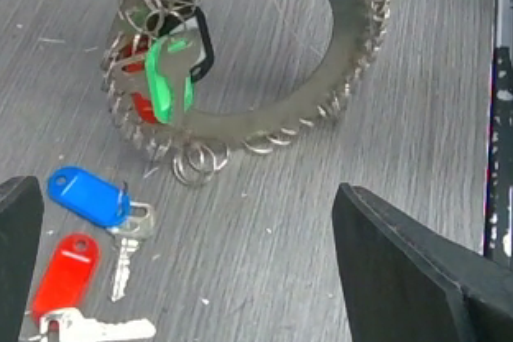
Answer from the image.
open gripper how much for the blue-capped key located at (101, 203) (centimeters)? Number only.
2.2
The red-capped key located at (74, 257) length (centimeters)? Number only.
3.9
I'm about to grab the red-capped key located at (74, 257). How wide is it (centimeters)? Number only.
2.2
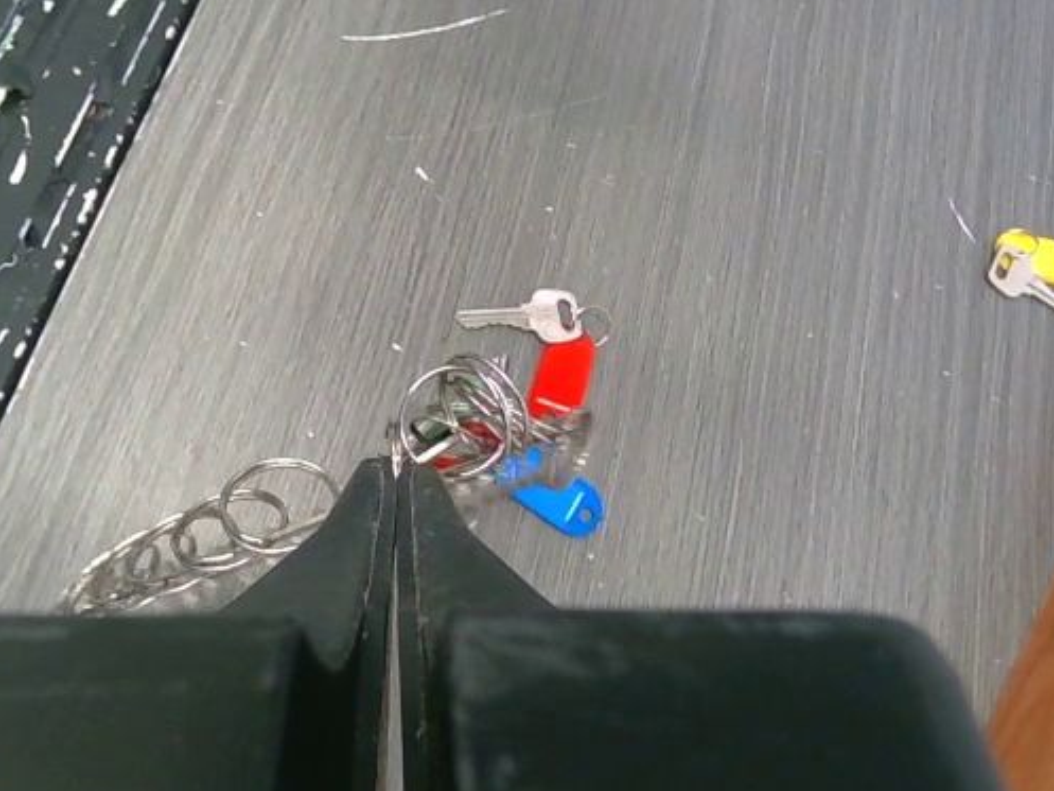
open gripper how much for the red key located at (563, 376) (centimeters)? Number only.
2.2
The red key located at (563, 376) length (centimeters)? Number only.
3.4
